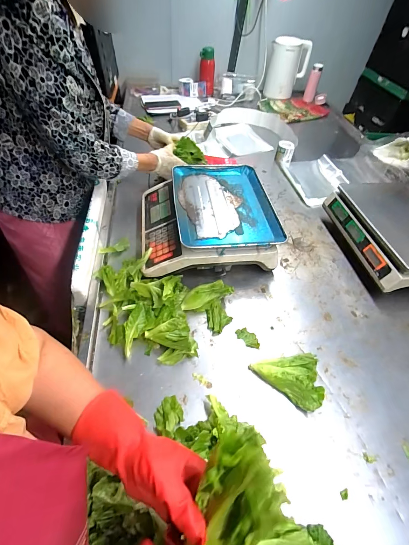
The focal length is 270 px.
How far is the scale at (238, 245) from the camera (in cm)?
69.8
